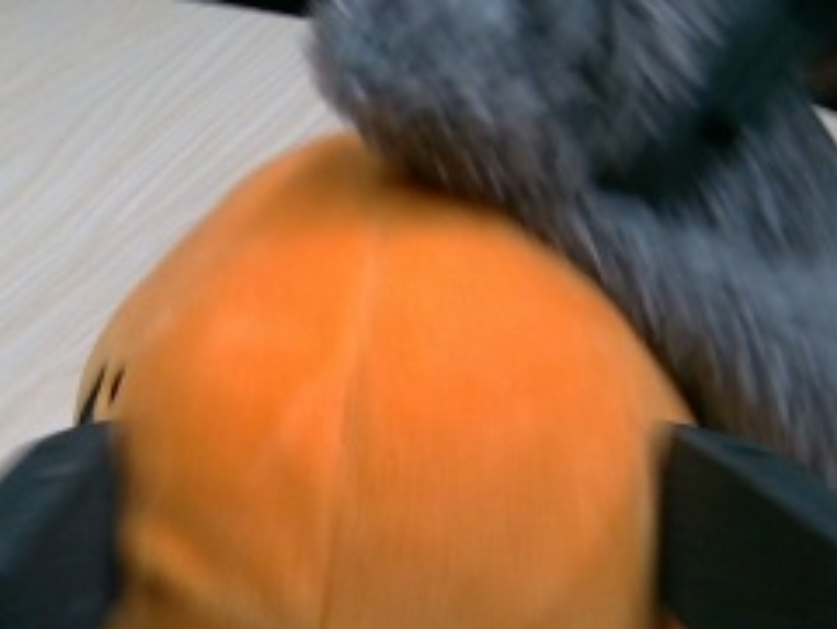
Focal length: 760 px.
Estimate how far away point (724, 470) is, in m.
0.078
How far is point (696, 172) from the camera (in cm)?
10.5
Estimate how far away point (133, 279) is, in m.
0.294
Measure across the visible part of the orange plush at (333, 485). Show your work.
Actual size ≈ 6.1 cm
Edges: (127, 489), (655, 481)
Apparent size = √((655 - 127)² + (489 - 481)²) = 528 px
